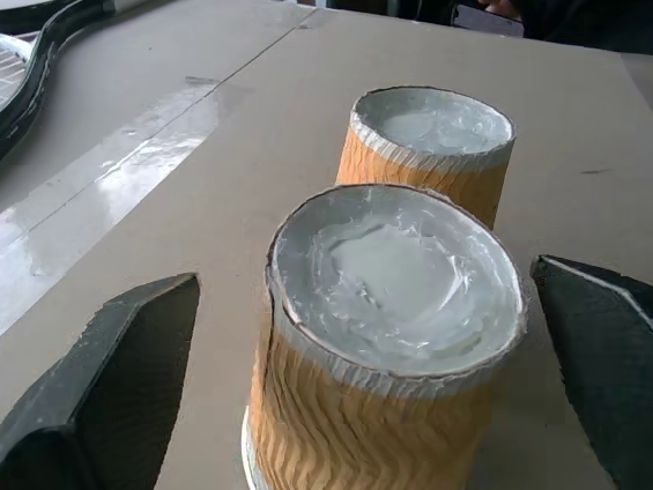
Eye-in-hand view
Question: Which of the spot at <228, 244> and the spot at <17, 43> is at the greater distance from the camera?
Answer: spot at <17, 43>

Question: Estimate the distance from the camera to the spot at <80, 215>. Use m. Leave out the unit.
Answer: 0.224

Question: I'd like the distance from the camera to the spot at <462, 130>. Use m. Leave out the unit.
Answer: 0.142

Question: Estimate the distance from the camera to the spot at <67, 13>. Use m. Leave out the unit.
Answer: 0.401

Question: quick q: the spot at <313, 489> under 0.063 m from the cam? Answer yes or no.
Answer: no

Question: How far is the spot at <17, 43> from the spot at <313, 489> in m? Leave out the unit.
Answer: 0.397

